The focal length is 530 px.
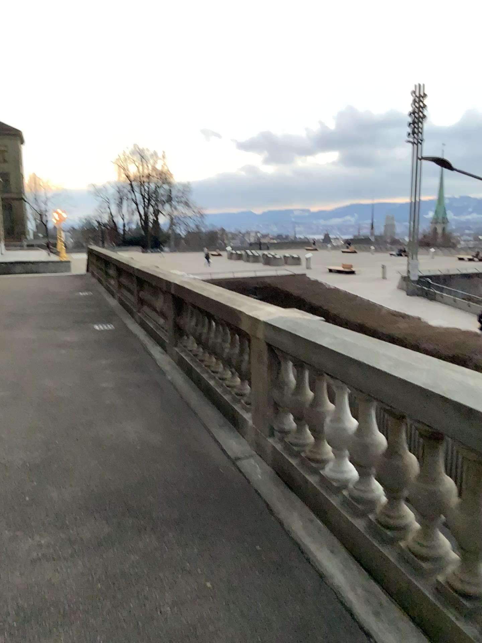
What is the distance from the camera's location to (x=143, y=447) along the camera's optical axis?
4.23 meters

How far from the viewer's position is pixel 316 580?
263 centimetres

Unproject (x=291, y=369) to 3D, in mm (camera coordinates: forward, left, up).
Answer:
(3682, -353, -377)

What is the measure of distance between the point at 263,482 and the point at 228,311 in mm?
1480

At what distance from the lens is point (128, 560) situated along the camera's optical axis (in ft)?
9.09

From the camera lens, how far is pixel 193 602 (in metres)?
2.45

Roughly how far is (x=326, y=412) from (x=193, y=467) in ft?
3.97

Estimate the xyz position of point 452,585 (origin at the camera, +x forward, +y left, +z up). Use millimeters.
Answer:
(2146, -851, -1087)

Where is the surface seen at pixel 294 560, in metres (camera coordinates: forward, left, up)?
(2.79, -0.28, -1.28)

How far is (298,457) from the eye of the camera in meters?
3.51

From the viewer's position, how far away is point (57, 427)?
4.66 meters

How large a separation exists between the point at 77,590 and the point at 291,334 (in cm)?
180

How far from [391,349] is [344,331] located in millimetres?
463

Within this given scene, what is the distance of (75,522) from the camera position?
313 cm

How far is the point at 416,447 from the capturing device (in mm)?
2449

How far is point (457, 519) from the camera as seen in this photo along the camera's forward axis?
2.15m

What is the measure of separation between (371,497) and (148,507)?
54.8 inches

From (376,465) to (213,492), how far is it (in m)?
1.25
